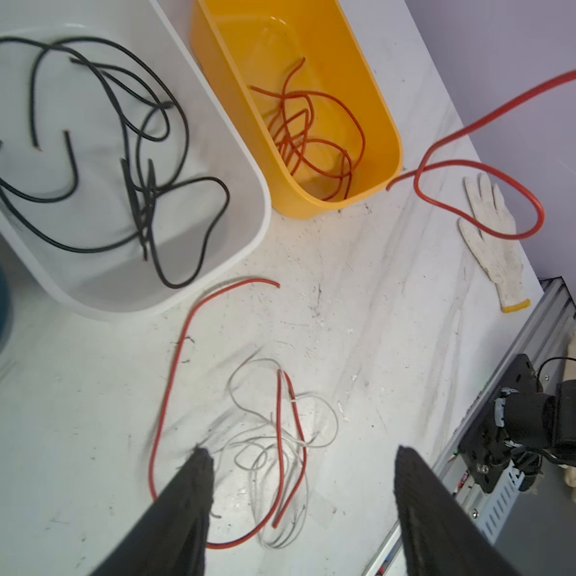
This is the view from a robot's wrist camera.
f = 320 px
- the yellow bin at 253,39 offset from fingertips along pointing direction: 37.4 cm
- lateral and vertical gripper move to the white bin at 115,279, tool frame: left by 14.7 cm / down by 2.3 cm
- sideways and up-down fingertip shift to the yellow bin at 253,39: left by 5.4 cm / up by 15.3 cm
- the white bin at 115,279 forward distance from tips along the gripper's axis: 16.8 cm
